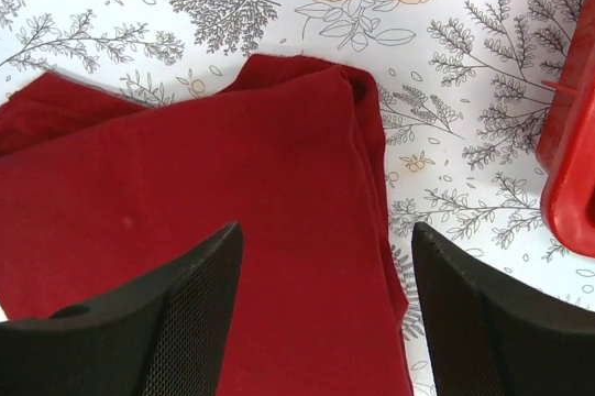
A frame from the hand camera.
Input: how far is the red cloth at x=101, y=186 away from the gripper tips
In cm, please. Digits only.
Output: 16.7
